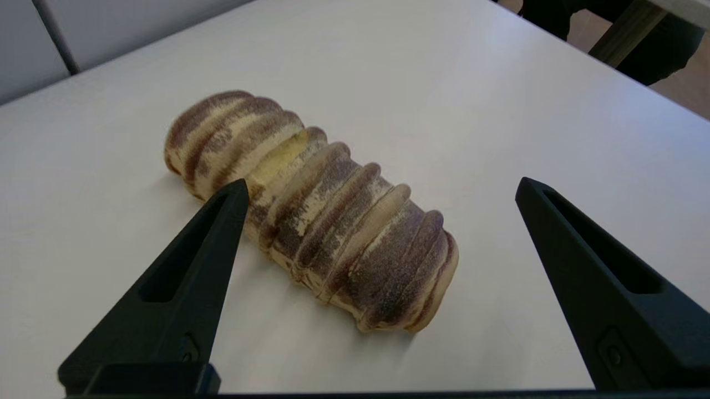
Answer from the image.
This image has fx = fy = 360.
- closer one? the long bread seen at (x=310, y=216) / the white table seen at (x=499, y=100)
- The long bread.
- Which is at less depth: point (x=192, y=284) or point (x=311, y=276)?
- Point (x=192, y=284).
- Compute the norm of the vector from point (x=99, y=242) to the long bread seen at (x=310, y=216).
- Roughly 10.4 centimeters.
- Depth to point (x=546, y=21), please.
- Roughly 136.5 centimeters.
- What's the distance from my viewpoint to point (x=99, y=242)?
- Roughly 16.7 centimeters.
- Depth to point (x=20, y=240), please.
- Roughly 16.1 centimeters.
